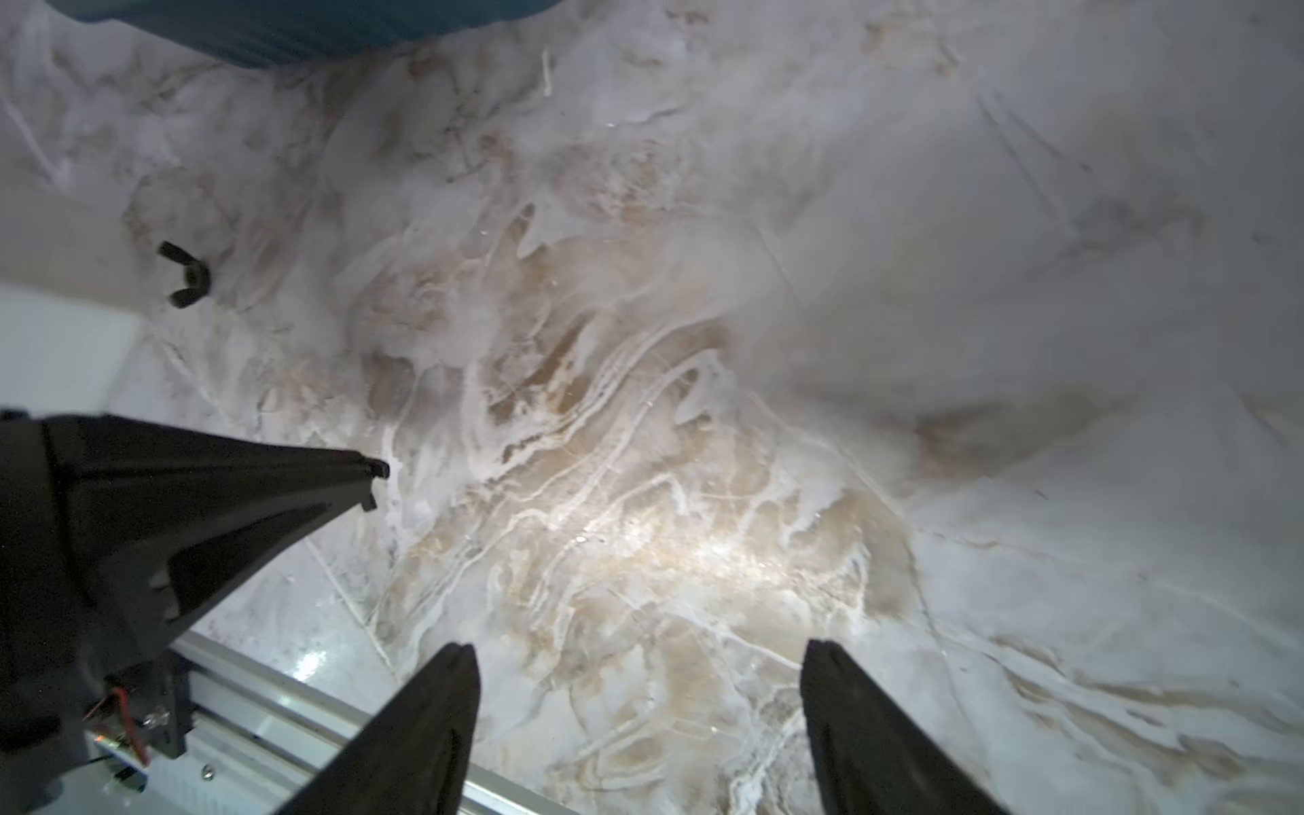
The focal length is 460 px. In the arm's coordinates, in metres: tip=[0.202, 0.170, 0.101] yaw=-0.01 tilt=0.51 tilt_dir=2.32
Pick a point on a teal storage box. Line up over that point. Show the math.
Teal storage box: pixel (251, 32)
Going straight down, the gripper lands at: (726, 524)
Gap right in the image ≈ -0.195 m
Gap up in the image ≈ 0.183 m
Image right, in the arm's axes = (cos(yaw), sin(yaw)) = (cos(-0.01), sin(-0.01)) = (1.000, -0.010)
Image up, in the arm's axes = (-sin(yaw), cos(yaw)) = (0.010, 1.000)
Move = gap right × image right + gap up × image up = -0.195 × (1.000, -0.010) + 0.183 × (0.010, 1.000) = (-0.193, 0.185) m
Target = tip + move = (0.202, 0.170) + (-0.193, 0.185) = (0.009, 0.355) m
Length of the move = √((-0.193)² + 0.185²) = 0.267 m
Lined up before the move (within 0.02 m)? 0.267 ≥ 0.02, so no
